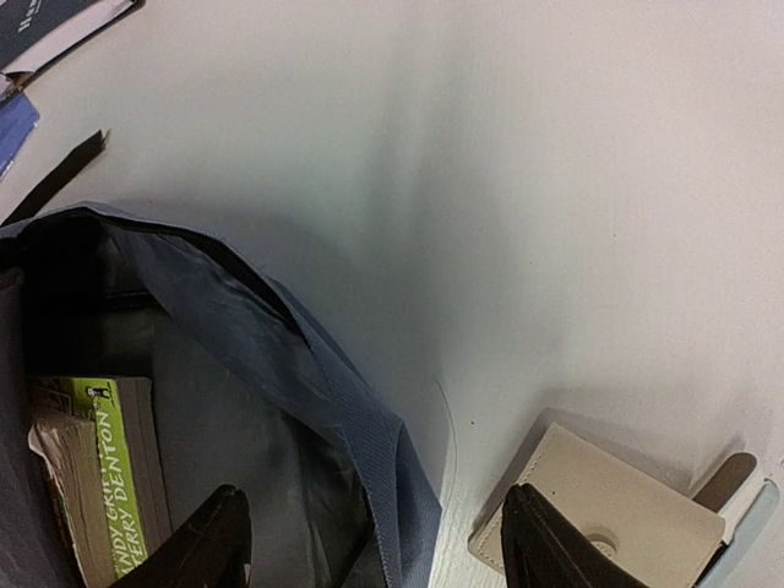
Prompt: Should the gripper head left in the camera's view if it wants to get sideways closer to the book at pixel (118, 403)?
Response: yes

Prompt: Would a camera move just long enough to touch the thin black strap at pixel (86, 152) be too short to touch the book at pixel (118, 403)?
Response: no

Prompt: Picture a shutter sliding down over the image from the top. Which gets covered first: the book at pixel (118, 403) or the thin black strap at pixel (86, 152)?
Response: the thin black strap

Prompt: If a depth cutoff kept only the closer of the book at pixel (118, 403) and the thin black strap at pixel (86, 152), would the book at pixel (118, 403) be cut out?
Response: no

